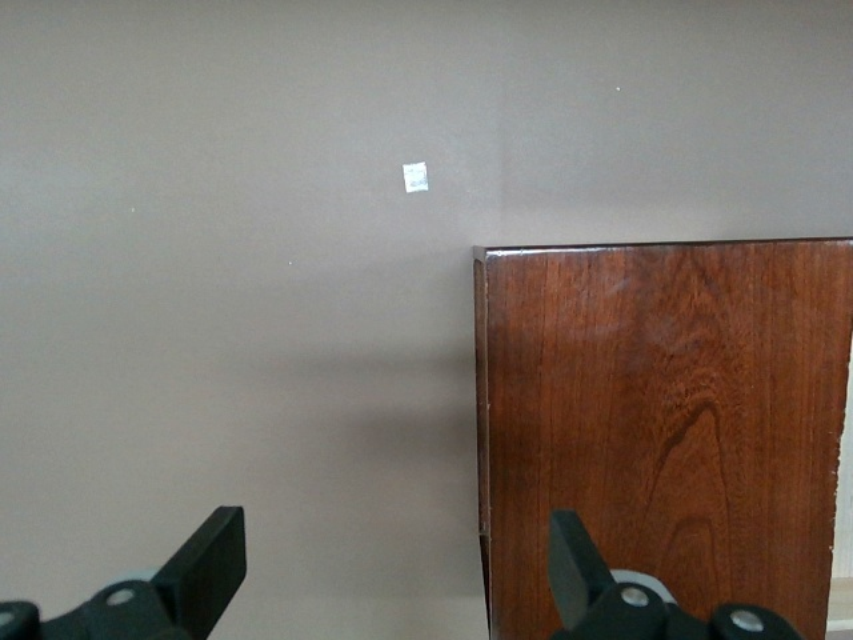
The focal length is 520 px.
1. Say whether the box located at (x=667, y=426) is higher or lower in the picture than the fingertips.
higher
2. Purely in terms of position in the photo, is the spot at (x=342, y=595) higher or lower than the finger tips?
lower
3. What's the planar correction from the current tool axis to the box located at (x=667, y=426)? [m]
0.179 to the right, then 0.027 down
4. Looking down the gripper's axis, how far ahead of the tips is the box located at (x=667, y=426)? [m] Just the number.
0.202
